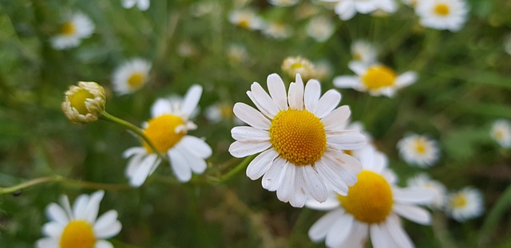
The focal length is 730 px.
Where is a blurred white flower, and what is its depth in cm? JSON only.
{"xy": [375, 79], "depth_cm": 15.9}
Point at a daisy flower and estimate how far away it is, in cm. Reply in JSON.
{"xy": [296, 140], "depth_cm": 10.7}
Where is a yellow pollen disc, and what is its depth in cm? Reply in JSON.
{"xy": [368, 198], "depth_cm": 12.3}
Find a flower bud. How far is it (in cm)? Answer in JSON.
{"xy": [84, 102], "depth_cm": 10.8}
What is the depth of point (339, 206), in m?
0.127
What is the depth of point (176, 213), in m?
0.169
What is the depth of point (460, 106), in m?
0.203
